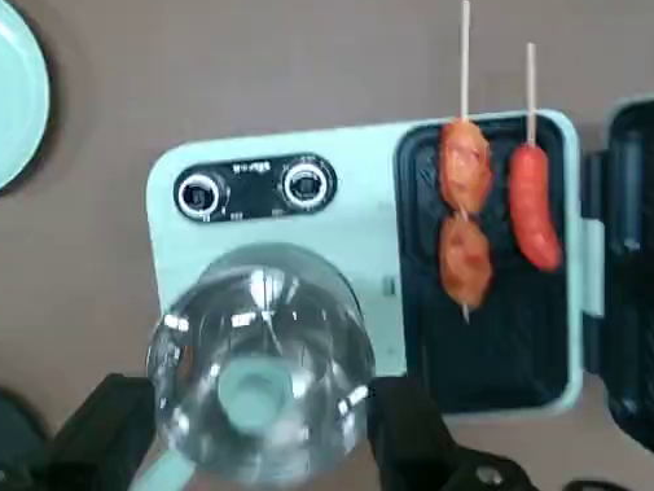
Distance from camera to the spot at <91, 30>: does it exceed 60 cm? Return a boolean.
False
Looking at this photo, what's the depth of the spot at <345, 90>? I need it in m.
It's roughly 0.448 m from the lens.
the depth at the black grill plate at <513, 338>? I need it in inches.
17.2 in or so.
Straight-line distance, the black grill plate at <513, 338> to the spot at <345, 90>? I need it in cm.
Somewhere around 26.0 cm.
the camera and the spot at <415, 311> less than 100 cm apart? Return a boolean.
True
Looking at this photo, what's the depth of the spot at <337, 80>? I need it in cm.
44.6 cm from the camera.
